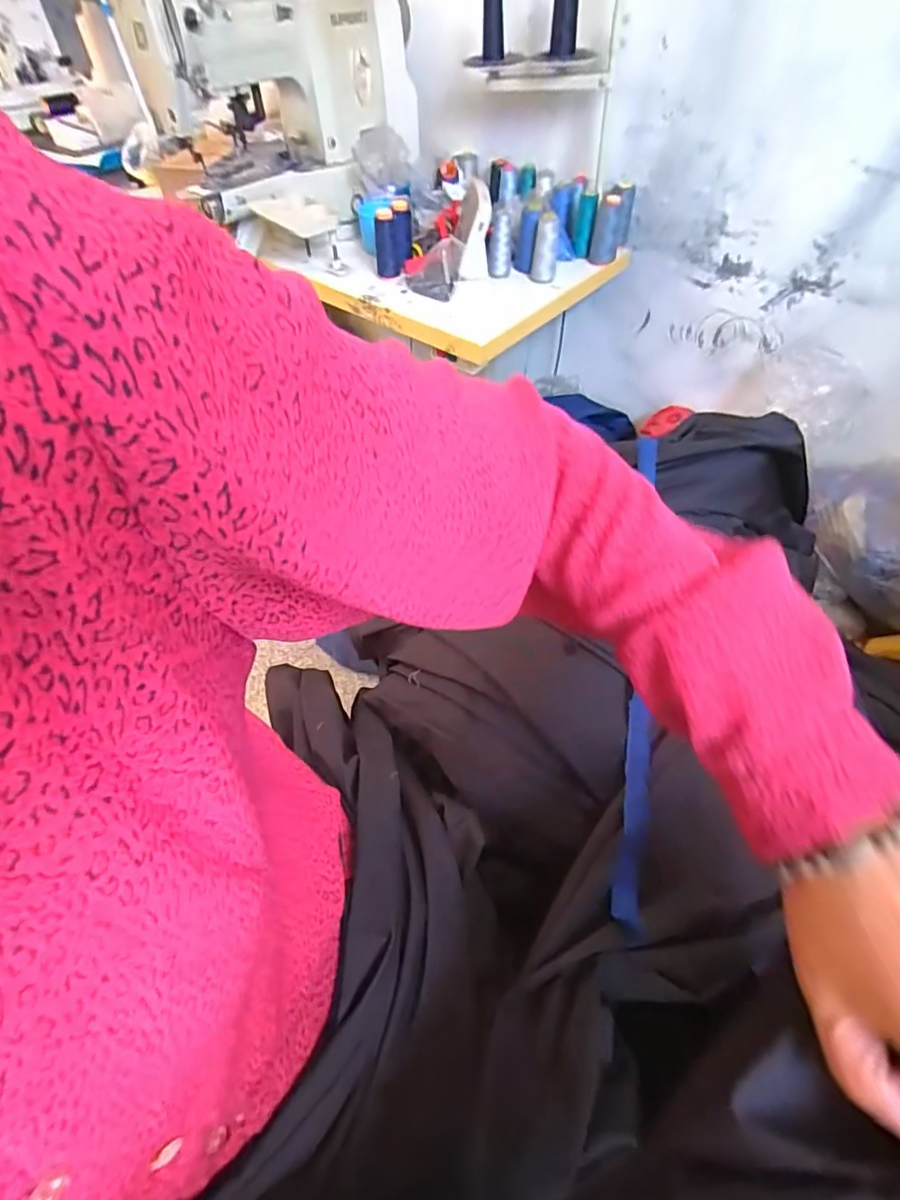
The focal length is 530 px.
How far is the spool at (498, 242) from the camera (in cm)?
103.7
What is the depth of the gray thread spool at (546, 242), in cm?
103.4
